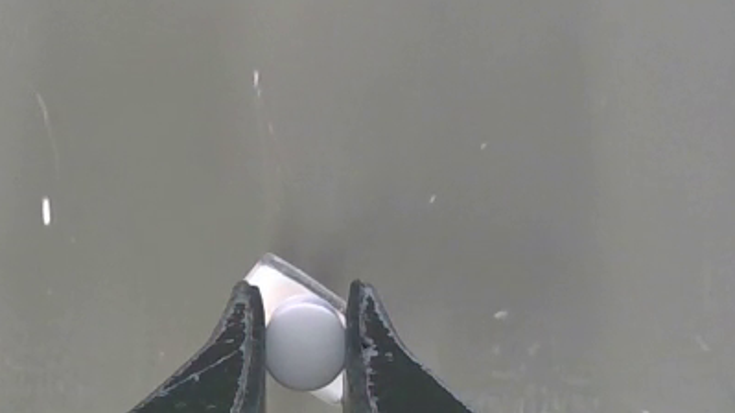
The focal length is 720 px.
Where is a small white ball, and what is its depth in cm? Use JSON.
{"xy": [306, 332], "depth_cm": 12.6}
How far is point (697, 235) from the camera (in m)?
0.218
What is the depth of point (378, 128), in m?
0.223
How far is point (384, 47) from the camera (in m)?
0.226
